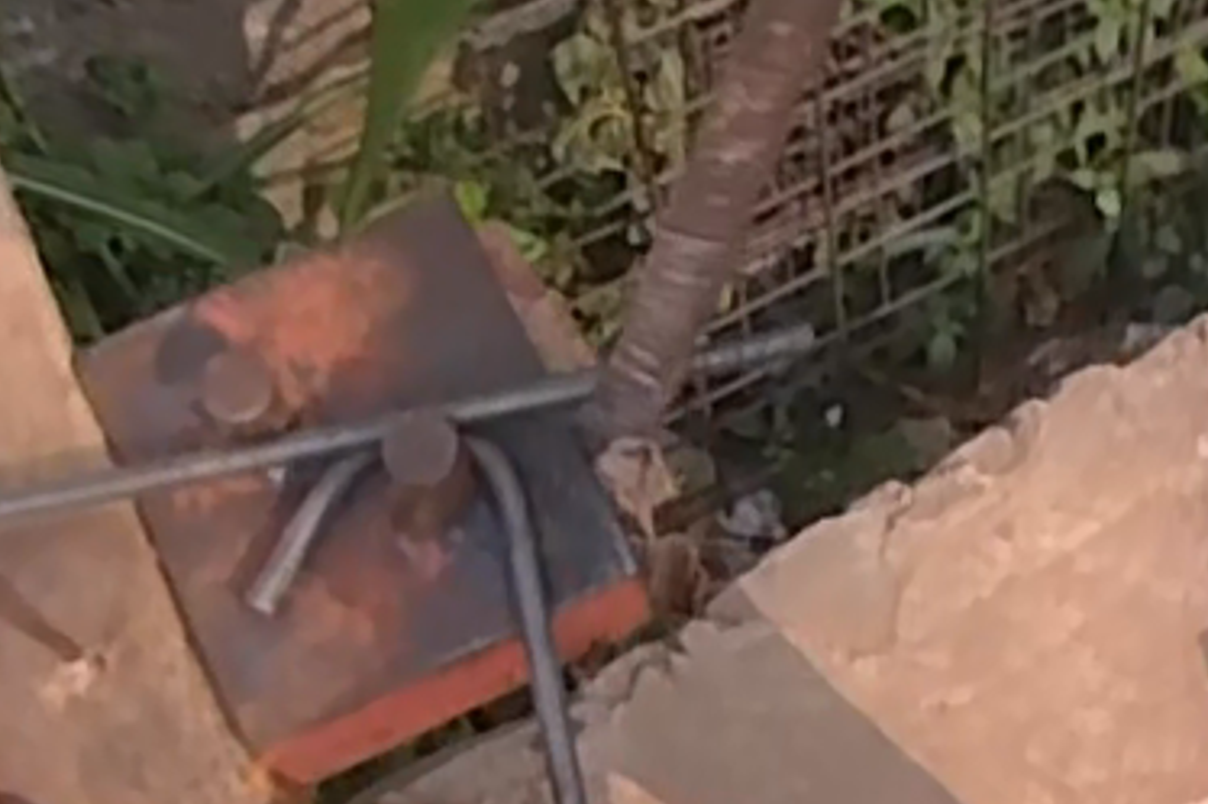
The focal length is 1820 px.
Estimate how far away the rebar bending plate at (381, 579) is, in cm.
37.3
